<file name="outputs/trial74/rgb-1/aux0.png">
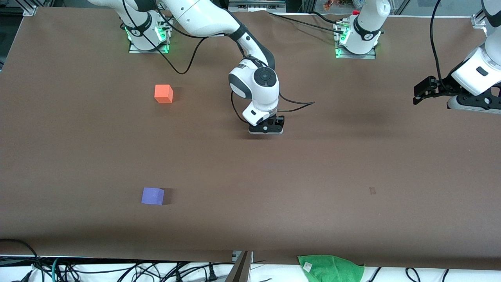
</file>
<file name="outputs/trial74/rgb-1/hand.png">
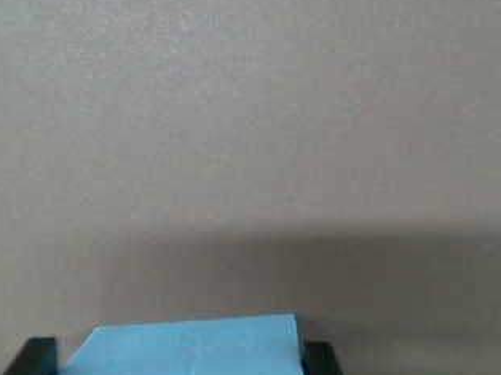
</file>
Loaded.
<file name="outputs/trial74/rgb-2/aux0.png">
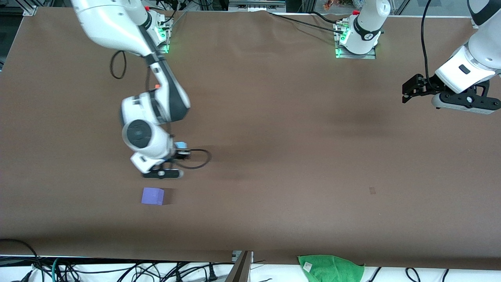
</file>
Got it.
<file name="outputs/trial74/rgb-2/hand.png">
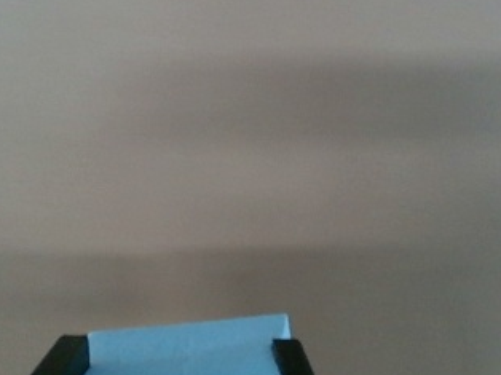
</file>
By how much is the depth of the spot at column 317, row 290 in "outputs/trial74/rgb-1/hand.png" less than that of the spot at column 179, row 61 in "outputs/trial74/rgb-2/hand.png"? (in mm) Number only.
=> 52
